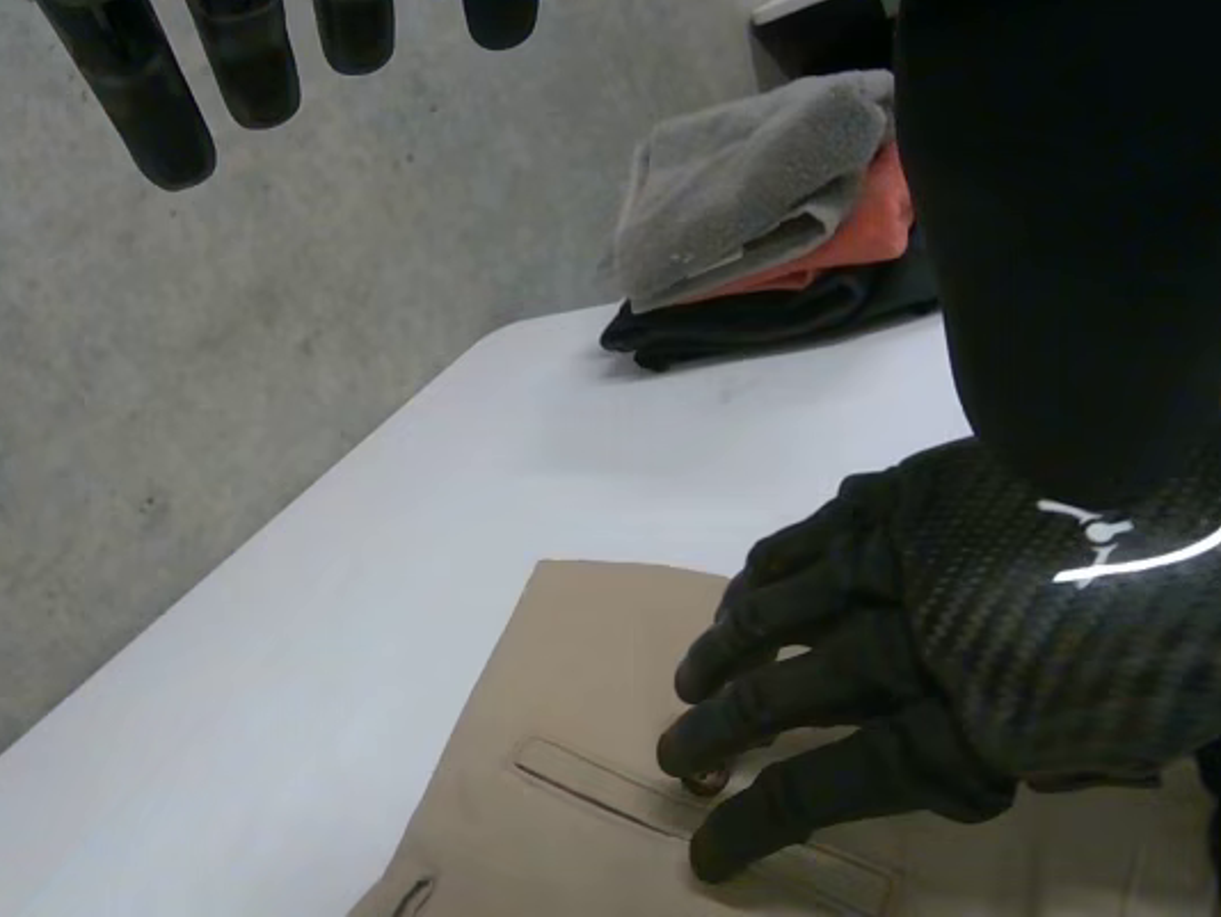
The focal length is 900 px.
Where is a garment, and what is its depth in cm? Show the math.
Pixel: (760, 174)
Endpoints: (616, 229), (882, 140)
Size in the image = sqrt((882 - 616)^2 + (229 - 140)^2) = 280 px
Physical size: about 18.9 cm
Depth = focal length * physical size / size in the image = 900 * 18.9 / 280 = 60.8 cm
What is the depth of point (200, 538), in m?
0.724
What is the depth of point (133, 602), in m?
0.676
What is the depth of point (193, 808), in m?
0.445
